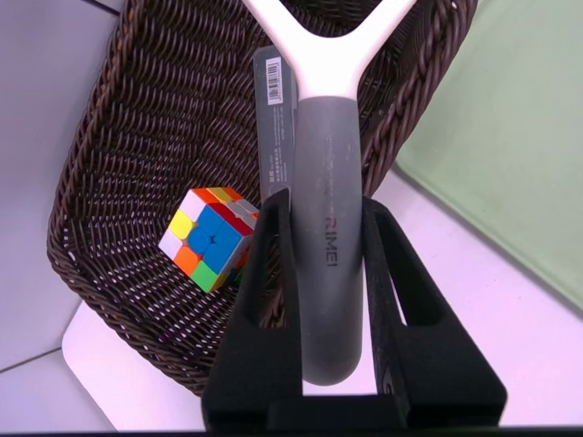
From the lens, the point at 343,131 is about 121 millimeters away.
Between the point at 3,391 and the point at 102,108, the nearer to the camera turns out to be the point at 102,108.
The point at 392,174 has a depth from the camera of 297 millimeters.
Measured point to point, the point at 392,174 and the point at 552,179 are 104 millimeters apart.
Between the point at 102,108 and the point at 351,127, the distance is 222 millimeters.
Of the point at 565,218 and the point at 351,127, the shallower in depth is the point at 351,127.
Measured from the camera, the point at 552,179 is 250 millimeters away.
